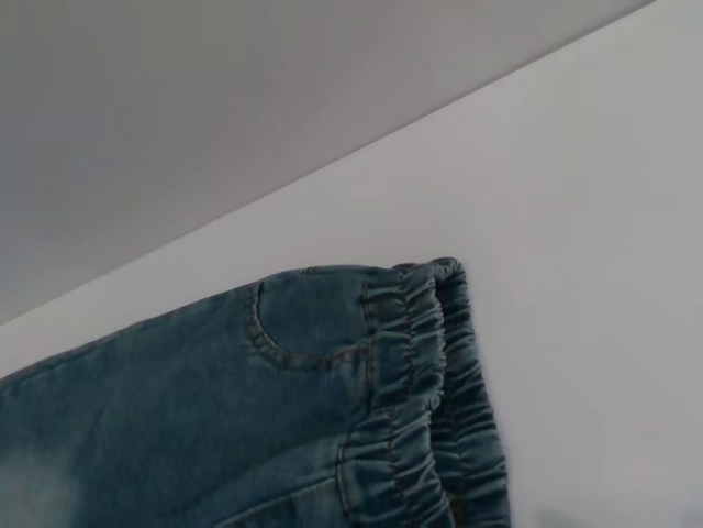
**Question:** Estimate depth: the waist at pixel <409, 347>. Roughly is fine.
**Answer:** 38 cm from the camera.

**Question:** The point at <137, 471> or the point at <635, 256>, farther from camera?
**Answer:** The point at <137, 471> is deeper.

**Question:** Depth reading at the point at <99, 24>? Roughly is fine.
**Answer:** It's 37 cm away.

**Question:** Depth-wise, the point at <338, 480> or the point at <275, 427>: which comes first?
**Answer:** The point at <338, 480>, by the look of it.

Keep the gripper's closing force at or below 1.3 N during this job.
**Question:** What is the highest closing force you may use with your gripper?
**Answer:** The highest closing force I may use is 1.3 N.

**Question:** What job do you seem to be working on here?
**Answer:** Possibly handling or folding clothing

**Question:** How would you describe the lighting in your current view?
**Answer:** The lighting is rather dim and soft, leaving the scene looking muted.

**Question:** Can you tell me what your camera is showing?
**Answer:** A pair of blue denim trousers with a gathered elastic waistband lies on a plain white surface, with a grey area beyond its edge.

